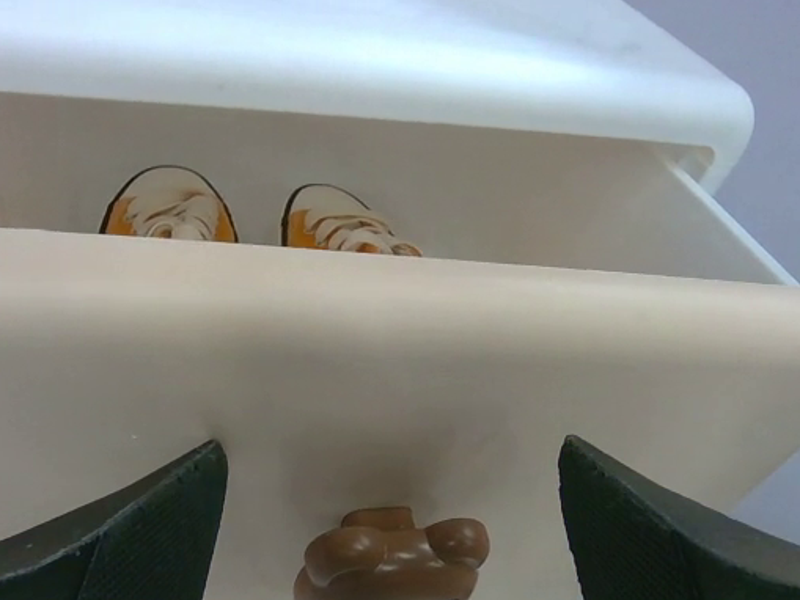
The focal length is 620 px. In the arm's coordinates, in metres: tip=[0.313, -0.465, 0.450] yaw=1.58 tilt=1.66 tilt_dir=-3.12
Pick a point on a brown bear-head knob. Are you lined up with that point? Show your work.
Brown bear-head knob: pixel (382, 580)
Spot straight below the gripper: (386, 451)
Gap right in the image ≈ 0.005 m
Gap up in the image ≈ -0.019 m
Image right, in the arm's axes = (cos(yaw), sin(yaw)) = (cos(1.58), sin(1.58)) = (-0.009, 1.000)
Image up, in the arm's axes = (-sin(yaw), cos(yaw)) = (-1.000, -0.009)
Move = gap right · image right + gap up · image up = 0.005 · (-0.009, 1.000) + (-0.019) · (-1.000, -0.009) = (0.019, 0.005) m
Goal = tip + move = (0.313, -0.465) + (0.019, 0.005) = (0.332, -0.460) m
Distance to move = √(0.019² + 0.005²) = 0.01965 m
Lined up (within 0.02 m)? 0.01965 < 0.02, so yes
